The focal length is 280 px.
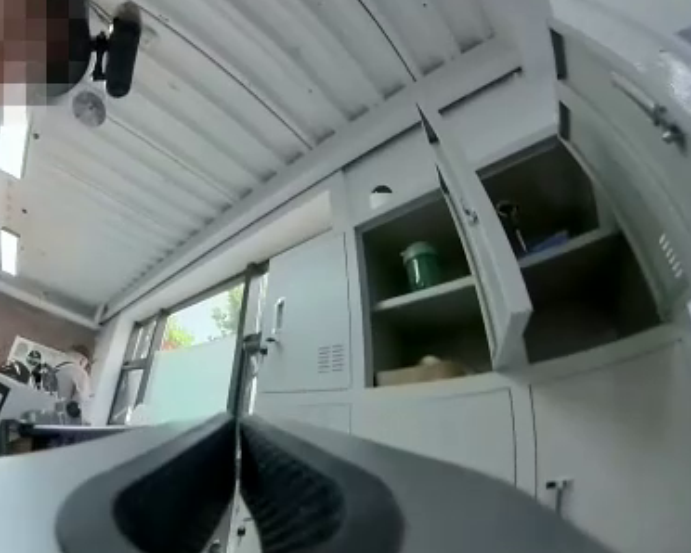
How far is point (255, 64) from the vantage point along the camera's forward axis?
1198 millimetres

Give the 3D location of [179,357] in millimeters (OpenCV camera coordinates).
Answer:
(-1530, 790, 2276)

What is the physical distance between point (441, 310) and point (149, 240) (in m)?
2.562

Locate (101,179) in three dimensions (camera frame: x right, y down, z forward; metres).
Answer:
(-1.763, -0.777, 1.510)

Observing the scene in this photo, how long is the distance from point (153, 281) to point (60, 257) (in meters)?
1.327

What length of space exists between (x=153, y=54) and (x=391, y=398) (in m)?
1.777

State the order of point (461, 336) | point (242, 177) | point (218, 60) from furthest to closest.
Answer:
point (242, 177) > point (218, 60) > point (461, 336)

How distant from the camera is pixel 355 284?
69.1 centimetres

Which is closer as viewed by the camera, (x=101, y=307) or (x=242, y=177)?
(x=242, y=177)

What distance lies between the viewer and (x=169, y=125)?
53.20 inches

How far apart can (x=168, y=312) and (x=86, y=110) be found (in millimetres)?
2515

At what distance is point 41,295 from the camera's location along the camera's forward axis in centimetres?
245.5

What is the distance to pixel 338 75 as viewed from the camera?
4.399 feet

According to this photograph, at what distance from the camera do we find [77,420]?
0.166 metres

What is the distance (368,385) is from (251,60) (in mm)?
1531

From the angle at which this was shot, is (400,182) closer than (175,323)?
Yes

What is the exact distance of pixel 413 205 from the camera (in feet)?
2.352

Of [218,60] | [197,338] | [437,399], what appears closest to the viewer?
[437,399]

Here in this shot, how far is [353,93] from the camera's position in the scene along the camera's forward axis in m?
1.441

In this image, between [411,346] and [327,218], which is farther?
[327,218]

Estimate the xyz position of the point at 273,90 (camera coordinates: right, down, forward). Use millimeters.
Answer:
(-325, -1021, 1341)

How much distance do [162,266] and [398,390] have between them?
106.28 inches

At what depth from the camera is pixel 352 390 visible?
577 millimetres
